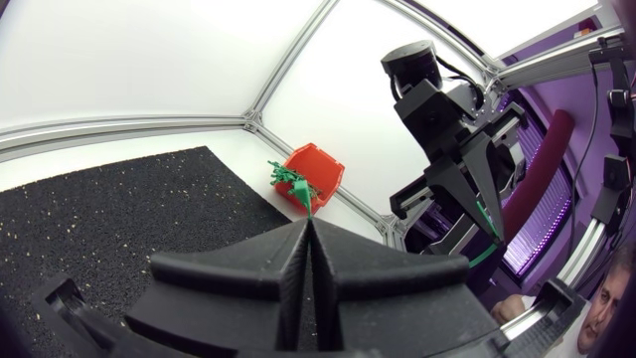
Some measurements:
1. Distance of point [323, 177] relative to point [284, 174]?
1. 27.2 centimeters
2. 48.8 centimeters
3. 87.6 centimeters
1.
2. Out of point [181, 10] and point [358, 170], which is closer in?
1. point [358, 170]
2. point [181, 10]
2.
3. Please determine how far apart point [358, 170] and point [245, 229] are.
1. 29.1 centimeters
2. 54.5 centimeters
2.
4. Please tell me the depth of point [159, 69] as seen from the camera.
1. 39.0 centimeters
2. 79.2 centimeters
1.
5. Between point [247, 61] and point [159, 69], what's the distance?
1. 47.1 centimeters
2. 32.7 centimeters
3. 67.8 centimeters
4. 97.5 centimeters
2.
